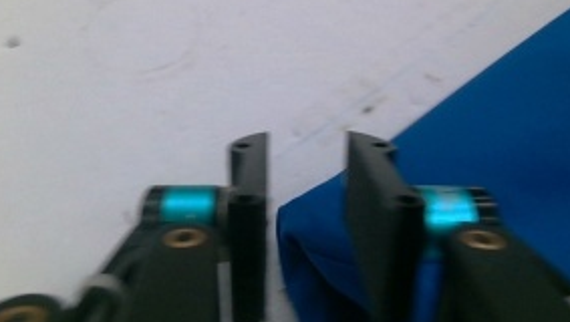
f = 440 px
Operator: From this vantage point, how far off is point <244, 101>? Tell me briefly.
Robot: About 169 millimeters.
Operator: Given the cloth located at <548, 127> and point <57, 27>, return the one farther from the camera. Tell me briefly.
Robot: It's point <57, 27>.
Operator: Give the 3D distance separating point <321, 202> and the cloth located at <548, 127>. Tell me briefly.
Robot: It's about 85 millimeters.
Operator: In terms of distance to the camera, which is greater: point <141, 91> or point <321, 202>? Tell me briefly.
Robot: That would be point <141, 91>.
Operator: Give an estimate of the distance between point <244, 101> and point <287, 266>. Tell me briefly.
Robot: Best guess: 72 millimeters.
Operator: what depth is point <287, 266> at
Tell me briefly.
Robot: Point <287, 266> sits about 123 millimeters away.
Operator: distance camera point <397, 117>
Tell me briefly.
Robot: It's about 168 millimeters away.
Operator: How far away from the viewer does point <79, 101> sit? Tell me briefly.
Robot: Maybe 167 millimeters.
